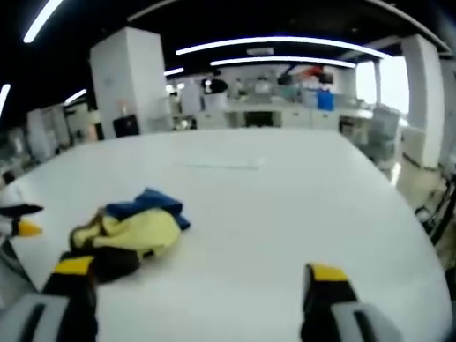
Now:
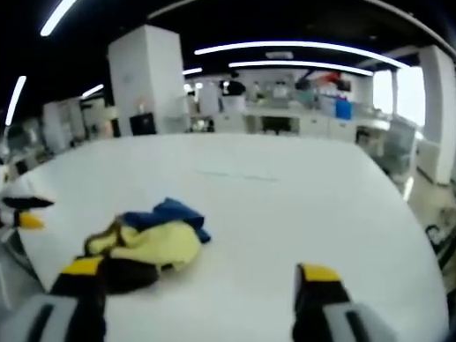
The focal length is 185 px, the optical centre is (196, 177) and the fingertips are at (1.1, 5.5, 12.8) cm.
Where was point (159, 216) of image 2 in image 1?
[139, 205]
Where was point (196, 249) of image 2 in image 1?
[175, 235]
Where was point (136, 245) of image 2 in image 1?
[117, 233]
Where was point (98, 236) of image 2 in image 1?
[82, 228]
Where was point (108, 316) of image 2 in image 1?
[100, 315]
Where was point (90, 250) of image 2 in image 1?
[75, 242]
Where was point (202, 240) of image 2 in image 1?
[181, 226]
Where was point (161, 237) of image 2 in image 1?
[141, 224]
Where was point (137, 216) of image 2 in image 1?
[118, 207]
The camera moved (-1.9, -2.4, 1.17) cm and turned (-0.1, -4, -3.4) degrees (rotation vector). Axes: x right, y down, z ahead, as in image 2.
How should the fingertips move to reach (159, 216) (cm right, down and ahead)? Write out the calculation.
In image 1: (139, 205)
Lens distortion: small
Corrected for the turn = (139, 205) rotated by (0.1, 4, 3.4) degrees = (151, 201)
Disparity in y = 201 - 216 = -15 px
Pixels from centre = 201 - 177 = 24 px
Depth = (focal length * move down - pixels from centre * move ahead) / disparity = (185 * (-2.4) - 24 * 1.17) / (-15) = (-444 - 28.08) / (-15) = -472.08 / (-15) = 31.5 cm
Right of the camera ≈ -6.5 cm
Down from the camera ≈ 6.7 cm
Offset = (right, down, depth) - fingertips = (-6.5, 6.7, 31.5) - (1.1, 5.5, 12.8) = (-7.6, 1.2, 18.7) cm
Between the fingers? no
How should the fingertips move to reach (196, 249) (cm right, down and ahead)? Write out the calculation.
In image 1: (175, 235)
Lens distortion: too large to triangulate
Estimated depth ≈ 28.8 cm
Right of the camera ≈ -0.1 cm
Down from the camera ≈ 11.8 cm
Offset = (right, down, depth) - fingertips = (-0.1, 11.8, 28.8) - (1.1, 5.5, 12.8) = (-1.2, 6.3, 16.0) cm
Between the fingers? no
